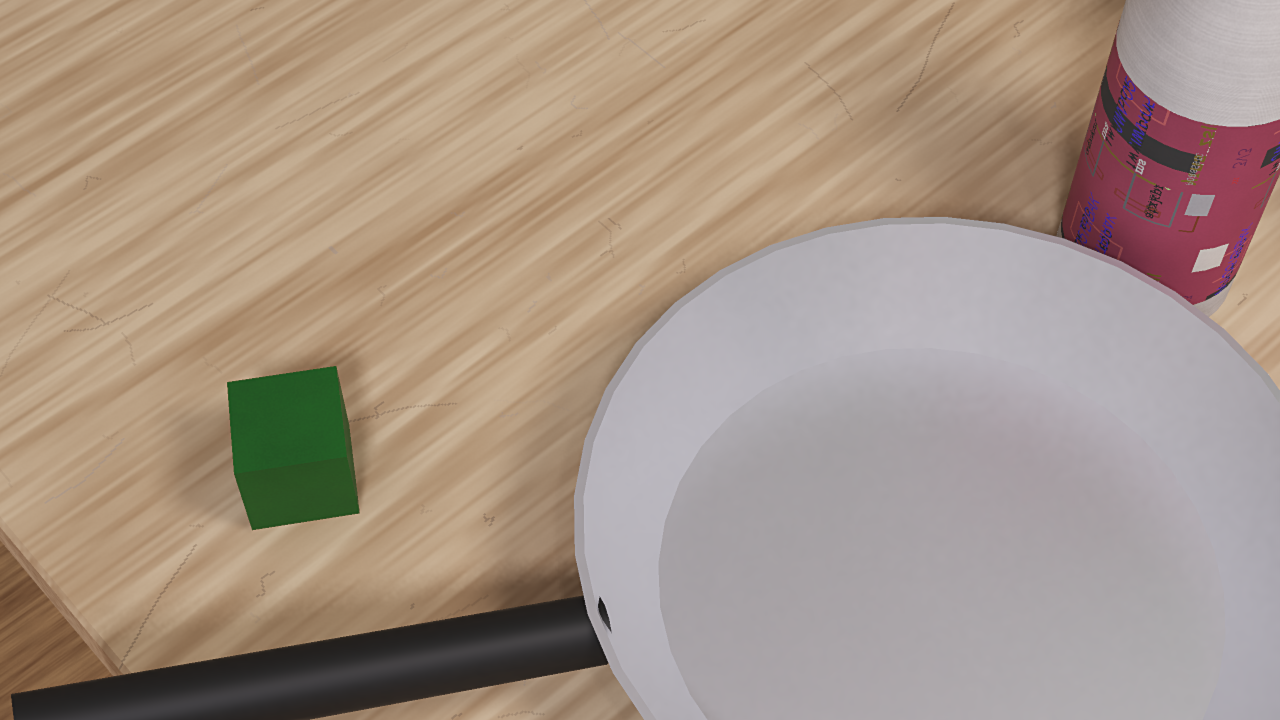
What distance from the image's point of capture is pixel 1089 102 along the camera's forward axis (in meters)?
0.757

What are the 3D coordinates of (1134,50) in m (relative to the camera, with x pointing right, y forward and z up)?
(0.157, 0.605, 0.098)

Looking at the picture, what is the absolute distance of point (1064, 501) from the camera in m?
0.647

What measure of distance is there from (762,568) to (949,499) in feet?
0.228

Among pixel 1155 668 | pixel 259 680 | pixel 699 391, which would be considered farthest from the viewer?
pixel 699 391

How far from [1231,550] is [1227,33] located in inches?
6.70

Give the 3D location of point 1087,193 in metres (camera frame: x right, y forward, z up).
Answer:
(0.156, 0.665, 0.058)

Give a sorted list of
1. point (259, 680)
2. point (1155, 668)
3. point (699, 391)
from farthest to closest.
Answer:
point (699, 391) → point (1155, 668) → point (259, 680)

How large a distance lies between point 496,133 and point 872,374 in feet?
0.593

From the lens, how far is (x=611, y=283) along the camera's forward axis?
704 millimetres

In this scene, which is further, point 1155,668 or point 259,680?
point 1155,668

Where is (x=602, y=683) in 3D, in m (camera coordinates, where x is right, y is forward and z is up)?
(-0.012, 0.612, -0.104)

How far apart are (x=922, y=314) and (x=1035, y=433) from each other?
0.058 meters

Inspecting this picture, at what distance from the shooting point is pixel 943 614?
623 millimetres

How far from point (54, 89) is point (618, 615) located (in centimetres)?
33.7

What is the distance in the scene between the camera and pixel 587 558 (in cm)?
58.8

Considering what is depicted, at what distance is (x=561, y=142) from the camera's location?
743mm

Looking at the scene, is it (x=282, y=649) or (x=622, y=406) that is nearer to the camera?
(x=282, y=649)

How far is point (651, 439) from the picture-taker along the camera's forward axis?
2.094 ft

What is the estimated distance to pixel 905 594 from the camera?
627mm

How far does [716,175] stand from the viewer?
28.90 inches

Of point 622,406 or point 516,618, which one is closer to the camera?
point 516,618

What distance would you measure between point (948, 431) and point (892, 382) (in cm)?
2.7
